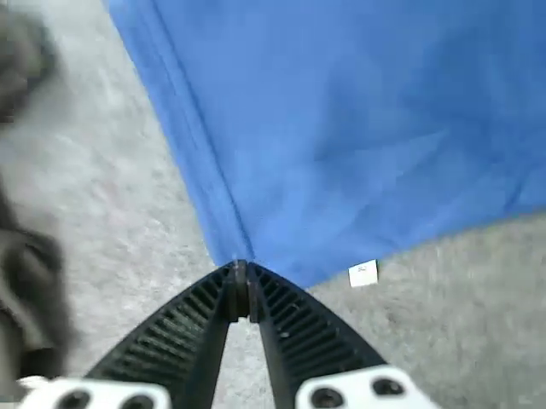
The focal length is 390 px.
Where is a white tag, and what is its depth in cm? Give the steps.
Pixel: (364, 273)
Endpoints: (348, 277), (378, 271)
Size in pixels = √((378 − 348)² + (277 − 271)²) = 31 px
True size ≈ 1.5 cm
Distance = focal length × true size ÷ size in pixels = 390 × 1.5 ÷ 31 = 18.9 cm
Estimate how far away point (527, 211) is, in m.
0.180
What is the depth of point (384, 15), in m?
0.165
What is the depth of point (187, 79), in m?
0.179
